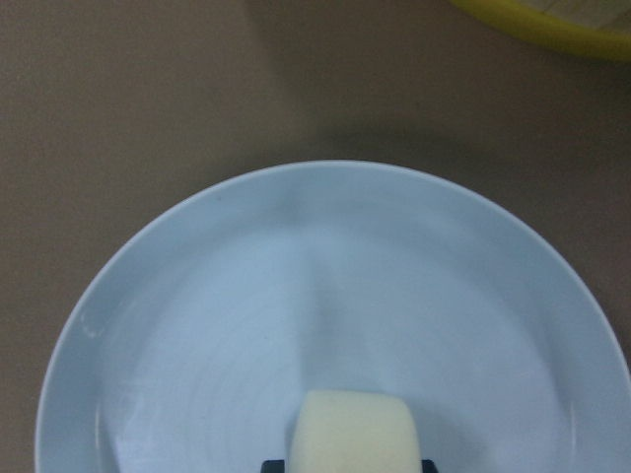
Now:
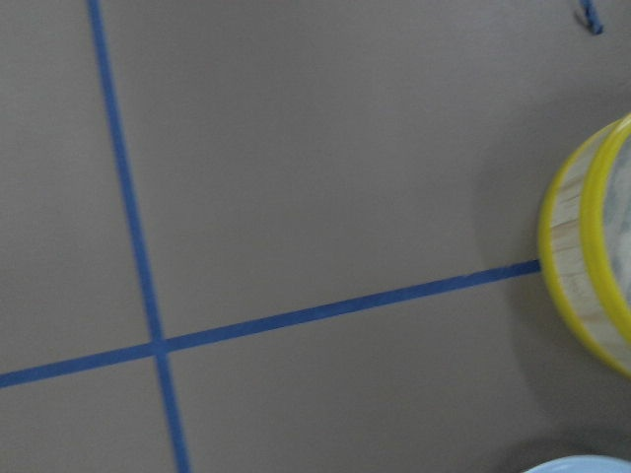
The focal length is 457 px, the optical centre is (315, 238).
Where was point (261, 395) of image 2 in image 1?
out of view
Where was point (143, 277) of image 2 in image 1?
out of view
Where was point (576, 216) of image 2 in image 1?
out of view
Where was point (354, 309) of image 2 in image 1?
out of view
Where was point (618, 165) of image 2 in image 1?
out of view
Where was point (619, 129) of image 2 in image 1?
out of view
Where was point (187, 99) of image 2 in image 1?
out of view
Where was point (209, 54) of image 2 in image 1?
out of view
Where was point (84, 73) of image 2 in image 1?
out of view
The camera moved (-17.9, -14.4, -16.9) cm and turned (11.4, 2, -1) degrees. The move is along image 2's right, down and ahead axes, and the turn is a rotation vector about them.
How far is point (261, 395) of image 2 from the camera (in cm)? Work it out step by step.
Match in image 1: out of view, so can't triangulate
Depth by eye ≈ 33.2 cm
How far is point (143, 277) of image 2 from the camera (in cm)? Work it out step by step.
Match in image 1: out of view, so can't triangulate
Depth by eye ≈ 34.4 cm
